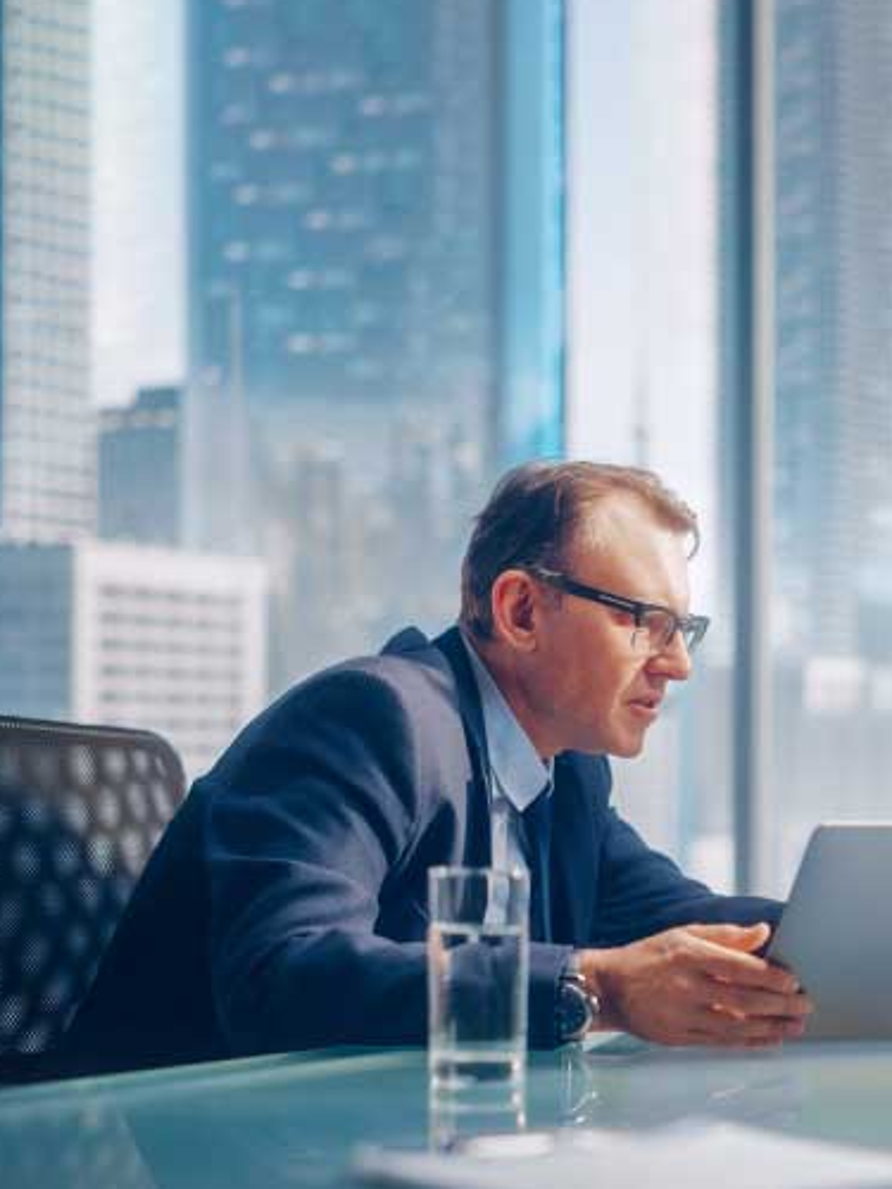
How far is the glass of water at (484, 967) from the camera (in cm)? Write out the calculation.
Endpoints: (471, 867), (471, 1092)
True span: about 14.2 cm
Span in the image = 1092 - 867 = 225 px
Focal length: about 2190 px
Distance from the camera = focal length * true span / span in the image = 2190 * 14.2 / 225 = 138.2 cm
